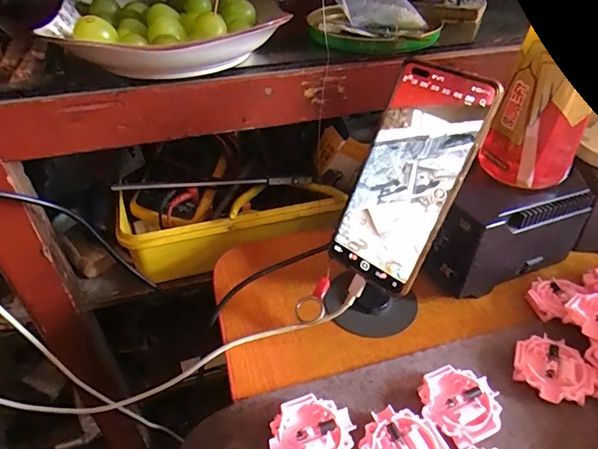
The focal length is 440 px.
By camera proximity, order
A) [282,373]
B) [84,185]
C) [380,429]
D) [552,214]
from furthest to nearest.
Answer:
[84,185]
[552,214]
[282,373]
[380,429]

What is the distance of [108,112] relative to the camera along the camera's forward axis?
0.348m

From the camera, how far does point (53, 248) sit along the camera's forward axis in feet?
1.405

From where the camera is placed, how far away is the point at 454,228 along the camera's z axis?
370 mm

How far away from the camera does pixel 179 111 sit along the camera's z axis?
0.362m

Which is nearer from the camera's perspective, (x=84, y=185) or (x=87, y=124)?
(x=87, y=124)

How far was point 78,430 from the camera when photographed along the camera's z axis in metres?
0.829

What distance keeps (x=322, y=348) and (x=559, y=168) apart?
25.7 cm

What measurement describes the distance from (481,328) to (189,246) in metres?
0.302

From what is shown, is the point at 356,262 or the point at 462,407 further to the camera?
the point at 356,262

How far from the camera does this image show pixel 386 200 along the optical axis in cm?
33.5

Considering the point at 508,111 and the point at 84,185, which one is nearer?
the point at 508,111

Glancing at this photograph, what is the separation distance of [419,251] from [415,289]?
0.303 feet

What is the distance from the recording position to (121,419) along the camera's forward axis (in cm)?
60.6

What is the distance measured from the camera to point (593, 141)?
426mm

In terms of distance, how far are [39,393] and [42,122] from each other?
0.631 metres

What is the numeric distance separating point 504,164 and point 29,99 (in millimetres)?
392

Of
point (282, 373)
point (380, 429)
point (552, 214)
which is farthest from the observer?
point (552, 214)

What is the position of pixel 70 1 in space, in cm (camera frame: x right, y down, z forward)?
(-21.1, -20.5, 40.3)

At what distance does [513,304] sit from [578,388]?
0.301ft

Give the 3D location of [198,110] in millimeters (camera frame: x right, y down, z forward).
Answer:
(-84, -96, 367)

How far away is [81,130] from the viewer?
347 millimetres

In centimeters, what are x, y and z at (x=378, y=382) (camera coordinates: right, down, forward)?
(6.1, 12.0, 33.2)
